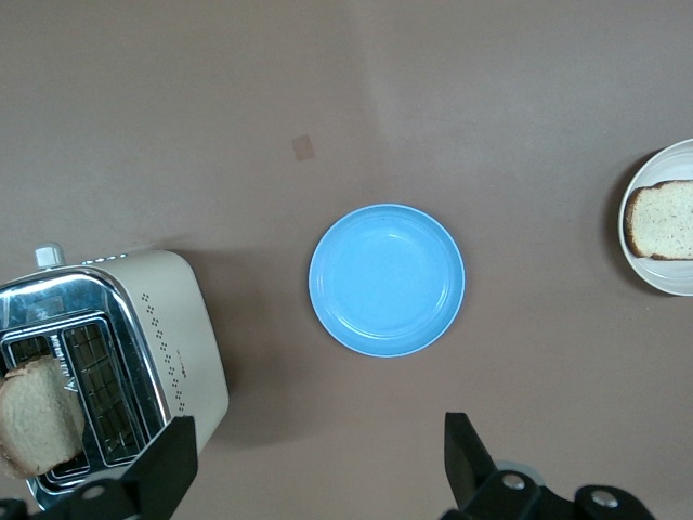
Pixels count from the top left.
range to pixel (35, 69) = 0.53 m
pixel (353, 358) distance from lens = 0.57 m
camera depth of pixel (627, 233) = 0.53 m
